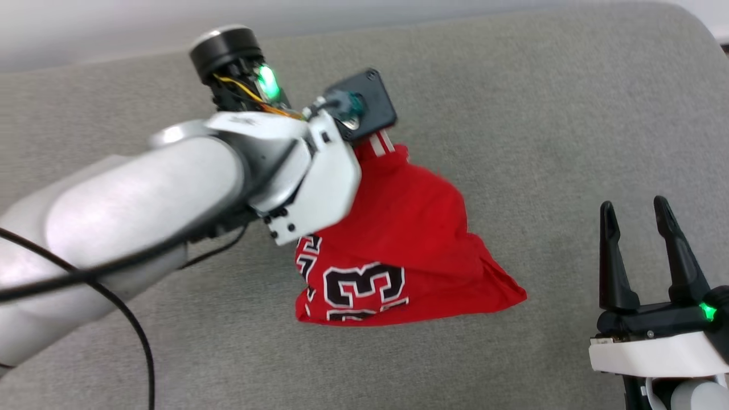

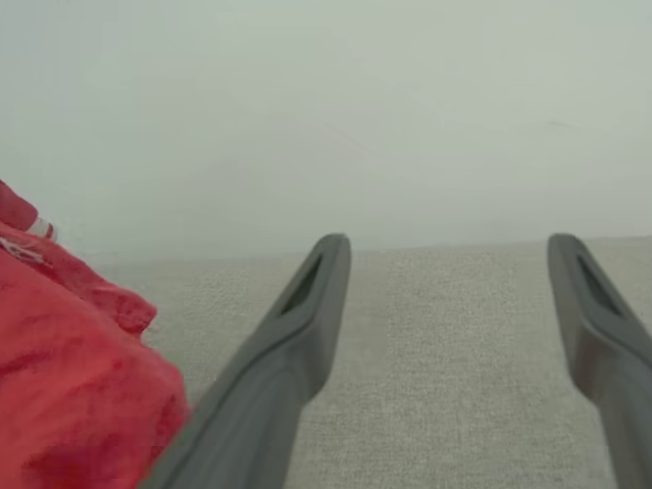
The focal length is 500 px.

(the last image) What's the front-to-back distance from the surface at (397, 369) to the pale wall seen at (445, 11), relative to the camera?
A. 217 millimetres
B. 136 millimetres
A
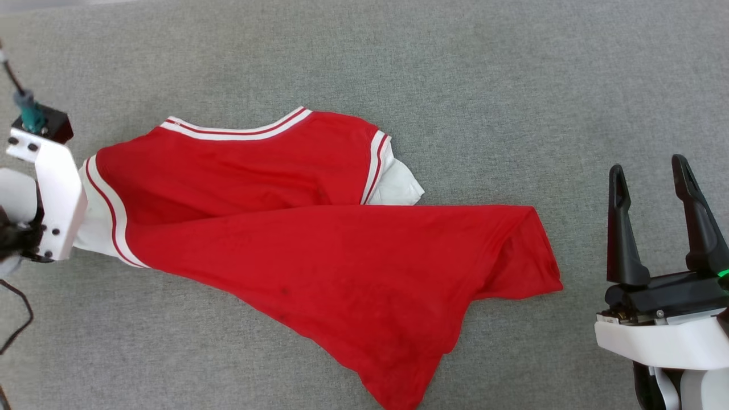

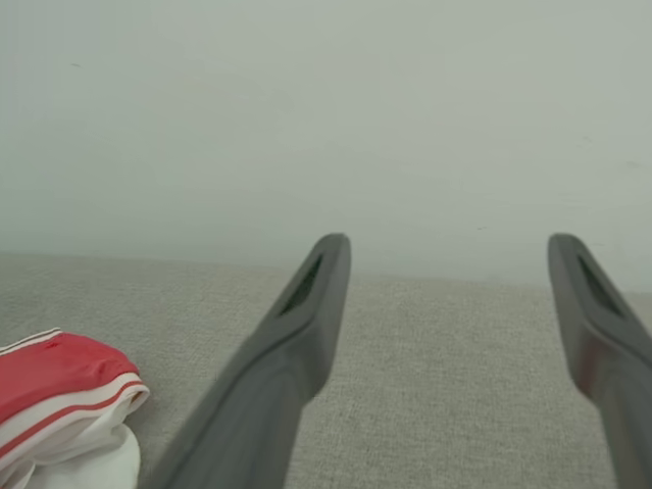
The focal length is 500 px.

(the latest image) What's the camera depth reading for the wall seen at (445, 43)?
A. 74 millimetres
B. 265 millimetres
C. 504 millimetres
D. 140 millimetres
C
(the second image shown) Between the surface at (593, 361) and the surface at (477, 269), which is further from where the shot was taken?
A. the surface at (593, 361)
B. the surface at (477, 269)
B
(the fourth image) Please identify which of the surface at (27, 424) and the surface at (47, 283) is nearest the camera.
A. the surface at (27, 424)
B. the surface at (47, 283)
A
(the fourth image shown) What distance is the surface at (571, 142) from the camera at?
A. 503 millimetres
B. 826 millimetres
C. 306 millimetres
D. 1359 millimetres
A
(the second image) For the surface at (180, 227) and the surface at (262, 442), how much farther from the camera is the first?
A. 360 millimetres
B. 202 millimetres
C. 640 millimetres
C
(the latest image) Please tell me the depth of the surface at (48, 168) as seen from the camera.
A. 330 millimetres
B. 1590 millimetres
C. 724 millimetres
C
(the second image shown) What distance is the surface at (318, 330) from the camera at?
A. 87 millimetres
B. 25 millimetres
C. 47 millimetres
A
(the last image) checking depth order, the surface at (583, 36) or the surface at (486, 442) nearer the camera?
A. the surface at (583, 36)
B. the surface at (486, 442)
B
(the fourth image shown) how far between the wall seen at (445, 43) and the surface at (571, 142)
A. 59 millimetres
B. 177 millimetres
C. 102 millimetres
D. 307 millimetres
B
